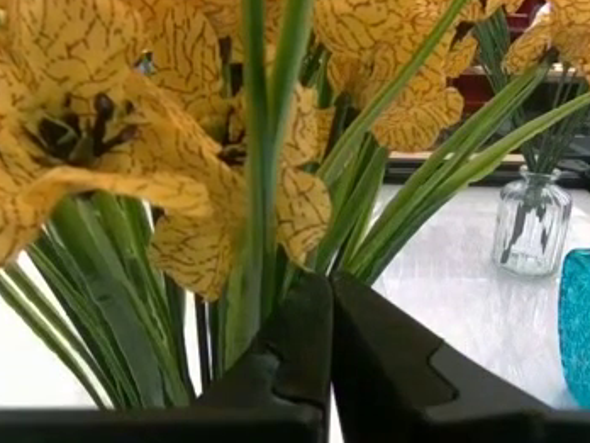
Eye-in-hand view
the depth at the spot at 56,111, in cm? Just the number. 8
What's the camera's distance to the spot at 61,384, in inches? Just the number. 14
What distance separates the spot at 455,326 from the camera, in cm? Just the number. 43
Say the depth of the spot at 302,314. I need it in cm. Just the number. 8
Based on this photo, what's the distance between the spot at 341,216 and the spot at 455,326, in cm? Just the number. 33
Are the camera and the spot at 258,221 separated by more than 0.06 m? Yes.
